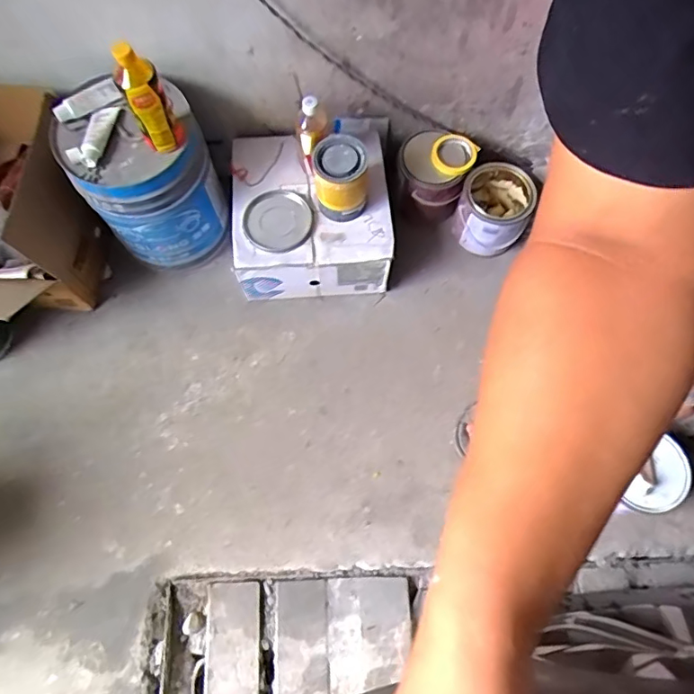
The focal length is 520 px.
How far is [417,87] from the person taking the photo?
3.636 feet

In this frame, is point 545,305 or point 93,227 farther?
point 93,227

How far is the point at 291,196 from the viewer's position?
44.44 inches

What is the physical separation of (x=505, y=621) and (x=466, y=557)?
1.01 inches

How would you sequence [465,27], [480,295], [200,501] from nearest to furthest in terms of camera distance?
[465,27]
[200,501]
[480,295]

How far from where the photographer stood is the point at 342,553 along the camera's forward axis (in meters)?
1.042

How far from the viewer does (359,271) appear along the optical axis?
1.102 metres

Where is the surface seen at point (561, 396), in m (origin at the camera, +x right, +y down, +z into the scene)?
(0.095, 0.022, 0.228)

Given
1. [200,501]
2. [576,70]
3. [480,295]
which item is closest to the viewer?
[576,70]

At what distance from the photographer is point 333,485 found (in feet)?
3.589

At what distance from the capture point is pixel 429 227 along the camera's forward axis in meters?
1.276

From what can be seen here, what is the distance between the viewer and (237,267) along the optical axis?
1.069 meters

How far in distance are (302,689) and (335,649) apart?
8.8 centimetres

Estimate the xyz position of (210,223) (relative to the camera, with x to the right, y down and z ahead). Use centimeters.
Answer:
(-30.6, -27.8, 115.8)

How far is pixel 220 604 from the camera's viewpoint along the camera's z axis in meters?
0.991

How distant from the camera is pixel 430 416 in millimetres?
1125

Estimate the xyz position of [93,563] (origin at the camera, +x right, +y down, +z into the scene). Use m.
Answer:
(-0.514, 0.437, 1.043)

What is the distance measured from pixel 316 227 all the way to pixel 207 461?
0.554 m

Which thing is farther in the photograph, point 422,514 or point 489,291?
point 489,291

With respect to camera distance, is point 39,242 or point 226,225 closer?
point 39,242

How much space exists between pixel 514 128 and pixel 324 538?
1044 millimetres

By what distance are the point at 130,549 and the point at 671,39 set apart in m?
1.155

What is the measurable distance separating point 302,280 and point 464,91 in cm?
54.6
